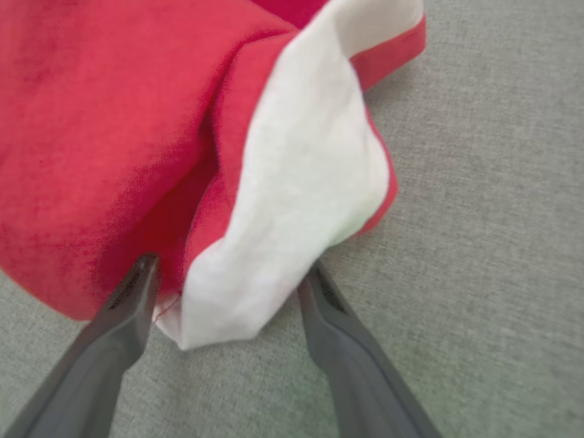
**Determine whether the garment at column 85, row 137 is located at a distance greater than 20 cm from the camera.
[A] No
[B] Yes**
A

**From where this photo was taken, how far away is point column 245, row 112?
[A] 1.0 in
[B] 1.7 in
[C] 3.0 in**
C

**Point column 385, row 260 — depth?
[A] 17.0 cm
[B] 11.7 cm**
B

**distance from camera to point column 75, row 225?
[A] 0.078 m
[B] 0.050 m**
A

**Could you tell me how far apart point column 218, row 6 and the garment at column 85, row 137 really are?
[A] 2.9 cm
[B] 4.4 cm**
B

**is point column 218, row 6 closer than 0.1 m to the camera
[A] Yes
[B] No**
A

